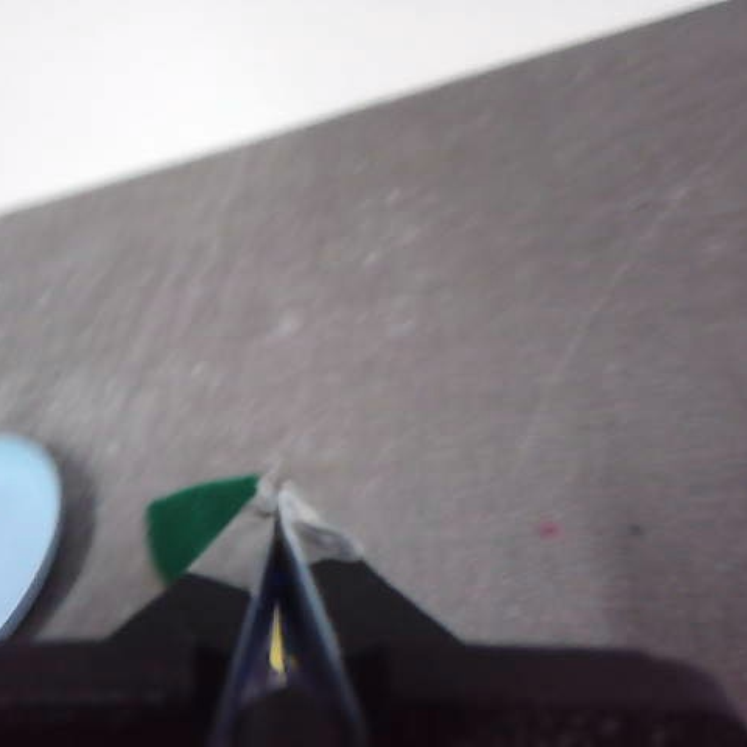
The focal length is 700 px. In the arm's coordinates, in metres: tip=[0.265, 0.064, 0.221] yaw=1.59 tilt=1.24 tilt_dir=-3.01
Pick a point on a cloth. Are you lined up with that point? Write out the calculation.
Cloth: at (192, 523)
Spot straight below the gripper: below the picture
Error right in the picture ≈ -0.102 m
Error up in the picture ≈ 0.144 m
Picture right, in the arm's axes = (cos(yaw), sin(yaw)) = (cos(1.59), sin(1.59)) = (-0.019, 1.000)
Picture up, in the arm's axes = (-sin(yaw), cos(yaw)) = (-1.000, -0.019)
Move = error right · picture right + error up · picture up = -0.102 · (-0.019, 1.000) + 0.144 · (-1.000, -0.019) = (-0.142, -0.105) m
New position = tip + move = (0.265, 0.064) + (-0.142, -0.105) = (0.123, -0.041) m
Distance to move = √((-0.142)² + (-0.105)²) = 0.177 m
Lined up (within 0.02 m)? 0.177 ≥ 0.02, so no
